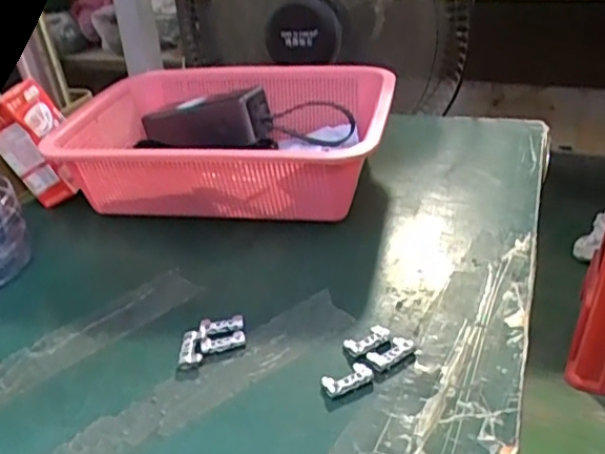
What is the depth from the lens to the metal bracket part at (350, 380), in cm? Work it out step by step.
Edges: (323, 389), (371, 369)
Real size parallel to the image plane ≈ 3.2 cm
Size in pixels = √((371 - 323)² + (389 - 369)²) = 52 px
Focal length ≈ 630 px
Depth = focal length · real size / size in pixels = 630 · 3.2 / 52 = 38.8 cm
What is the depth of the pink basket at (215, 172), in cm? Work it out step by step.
Edges: (40, 143), (379, 143)
Real size parallel to the image plane ≈ 32.7 cm
Size in pixels = 379 - 40 = 339 px
Depth = focal length · real size / size in pixels = 630 · 32.7 / 339 = 60.8 cm
